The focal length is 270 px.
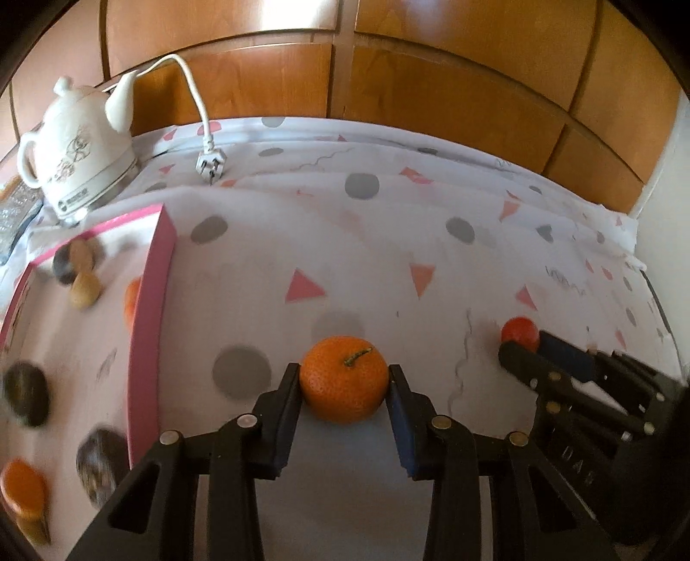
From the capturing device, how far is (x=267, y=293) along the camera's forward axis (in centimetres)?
14.9

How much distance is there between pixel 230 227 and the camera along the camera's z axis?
0.582 feet

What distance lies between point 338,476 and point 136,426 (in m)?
0.09

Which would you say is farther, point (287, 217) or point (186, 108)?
point (186, 108)

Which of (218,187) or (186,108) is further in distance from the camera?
(186,108)

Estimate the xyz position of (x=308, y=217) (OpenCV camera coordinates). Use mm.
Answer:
(-25, -62, 191)

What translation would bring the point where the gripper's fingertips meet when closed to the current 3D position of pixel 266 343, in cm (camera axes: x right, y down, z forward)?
(-3.9, -1.3, 0.0)

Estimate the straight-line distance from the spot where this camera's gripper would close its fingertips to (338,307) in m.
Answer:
0.04

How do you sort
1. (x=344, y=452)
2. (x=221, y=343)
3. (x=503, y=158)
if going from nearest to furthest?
(x=344, y=452) < (x=221, y=343) < (x=503, y=158)

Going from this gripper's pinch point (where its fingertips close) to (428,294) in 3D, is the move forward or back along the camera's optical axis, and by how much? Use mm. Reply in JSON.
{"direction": "forward", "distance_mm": 38}

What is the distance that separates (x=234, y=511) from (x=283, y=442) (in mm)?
34

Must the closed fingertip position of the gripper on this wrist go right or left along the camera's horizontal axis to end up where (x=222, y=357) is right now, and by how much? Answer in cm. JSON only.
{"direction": "left", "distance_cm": 6.1}

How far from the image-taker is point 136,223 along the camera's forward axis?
0.15 m

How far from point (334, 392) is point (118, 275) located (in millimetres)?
177

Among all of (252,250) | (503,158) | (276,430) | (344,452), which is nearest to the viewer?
(276,430)

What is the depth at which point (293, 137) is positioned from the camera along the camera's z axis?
0.936 feet

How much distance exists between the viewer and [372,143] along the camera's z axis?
0.30 m

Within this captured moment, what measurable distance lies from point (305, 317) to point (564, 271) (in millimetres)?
275

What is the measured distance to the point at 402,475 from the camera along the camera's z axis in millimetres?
100

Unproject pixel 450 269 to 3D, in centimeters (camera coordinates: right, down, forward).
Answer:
(8.1, -2.3, 18.7)

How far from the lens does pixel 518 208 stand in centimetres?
22.6

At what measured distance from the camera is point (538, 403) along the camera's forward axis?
0.286ft

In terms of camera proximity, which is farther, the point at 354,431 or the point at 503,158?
the point at 503,158

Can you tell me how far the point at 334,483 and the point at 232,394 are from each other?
2.45 inches

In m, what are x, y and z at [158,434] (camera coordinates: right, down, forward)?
(-0.085, 0.062, 0.090)

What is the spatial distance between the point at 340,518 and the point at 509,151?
1.582 feet

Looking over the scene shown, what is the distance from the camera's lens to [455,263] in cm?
19.2
